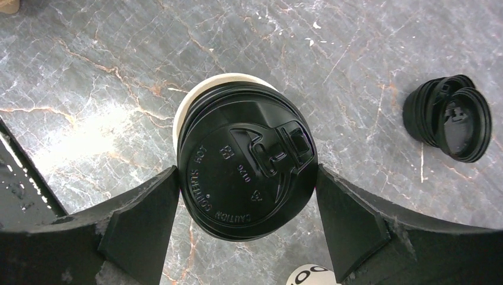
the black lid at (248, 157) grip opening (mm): 75
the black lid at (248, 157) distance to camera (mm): 138
